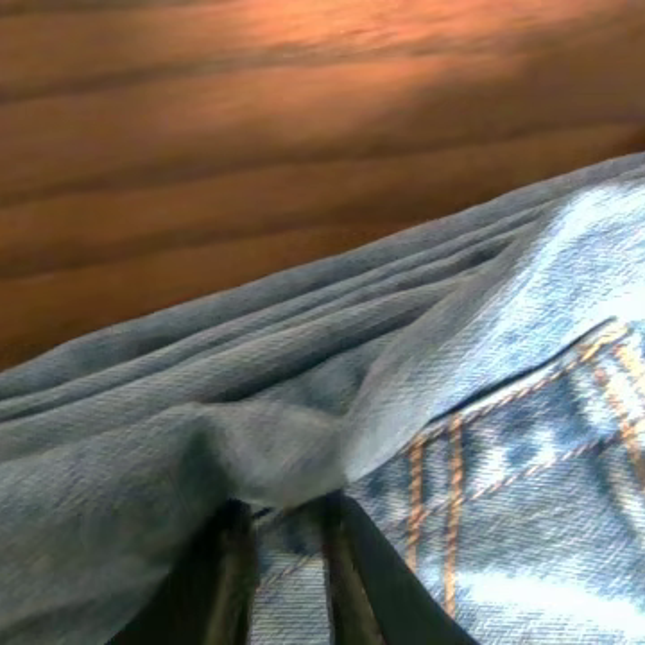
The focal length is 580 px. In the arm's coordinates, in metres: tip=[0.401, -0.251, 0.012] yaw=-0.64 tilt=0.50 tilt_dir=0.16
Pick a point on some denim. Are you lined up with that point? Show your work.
Denim: at (556, 369)
Where the gripper would land: (282, 528)
Gap right in the picture ≈ 0.048 m
Gap up in the picture ≈ 0.024 m
Picture right, in the arm's axes = (cos(yaw), sin(yaw)) = (cos(-0.64), sin(-0.64)) = (0.802, -0.597)
Picture up, in the arm's axes = (-sin(yaw), cos(yaw)) = (0.597, 0.802)
Move = gap right × picture right + gap up × picture up = 0.048 × (0.802, -0.597) + 0.024 × (0.597, 0.802) = (0.053, -0.009) m
Target = tip + move = (0.401, -0.251) + (0.053, -0.009) = (0.454, -0.260) m
Distance to move = √(0.053² + (-0.009)²) = 0.054 m
Lined up (within 0.02 m)? 0.054 ≥ 0.02, so no
